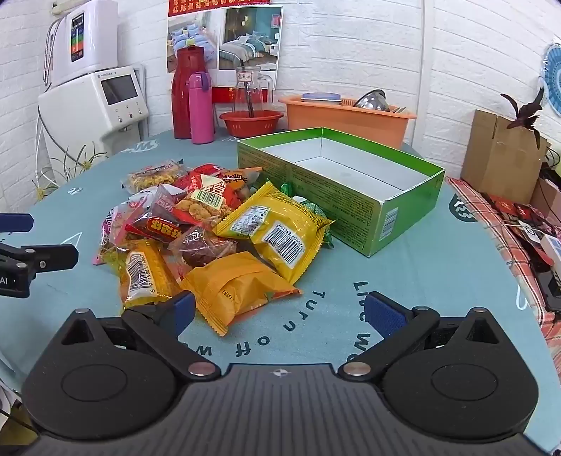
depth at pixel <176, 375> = 5.5 cm
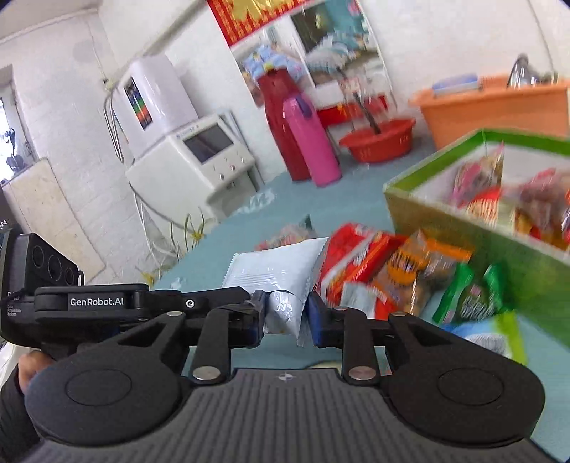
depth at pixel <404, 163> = 47.2 cm
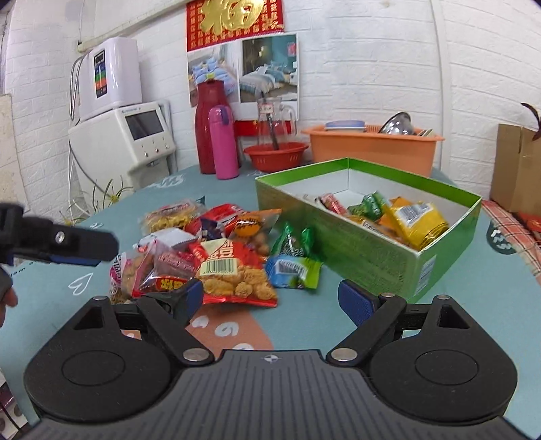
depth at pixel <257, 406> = 4.0 cm
